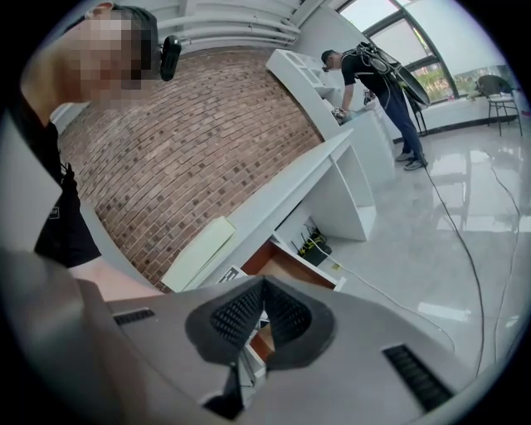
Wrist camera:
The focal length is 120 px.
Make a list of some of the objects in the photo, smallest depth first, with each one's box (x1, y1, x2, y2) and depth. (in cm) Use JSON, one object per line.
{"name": "white shelf", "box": [184, 131, 353, 291], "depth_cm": 35.9}
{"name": "white cabinet", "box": [166, 130, 376, 291], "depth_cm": 74.2}
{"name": "white shelf", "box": [335, 145, 375, 207], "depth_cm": 83.4}

